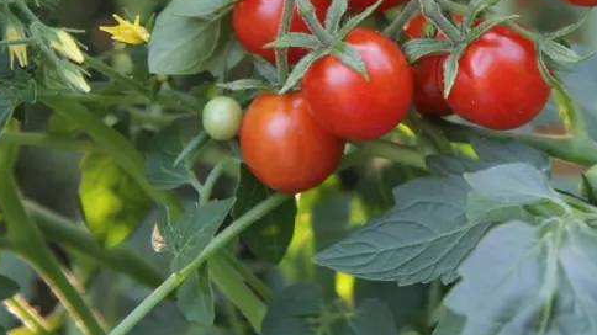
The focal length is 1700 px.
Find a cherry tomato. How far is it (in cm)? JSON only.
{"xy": [358, 91], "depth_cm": 39.6}
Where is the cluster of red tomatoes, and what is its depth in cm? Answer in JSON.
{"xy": [495, 51], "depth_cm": 40.9}
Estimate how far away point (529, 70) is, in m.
0.412
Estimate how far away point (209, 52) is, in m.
0.427
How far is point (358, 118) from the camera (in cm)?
40.0
